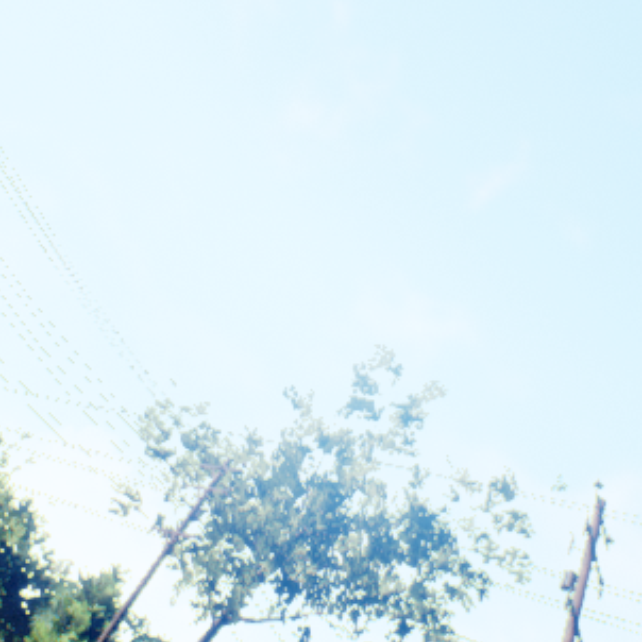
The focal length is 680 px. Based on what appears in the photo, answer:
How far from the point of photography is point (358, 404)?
28.6 m

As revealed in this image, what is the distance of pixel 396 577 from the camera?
31060 mm

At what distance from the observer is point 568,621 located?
45.9ft

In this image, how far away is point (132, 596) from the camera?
20.1 metres

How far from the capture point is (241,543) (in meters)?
34.5

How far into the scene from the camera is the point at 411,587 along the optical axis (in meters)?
30.5
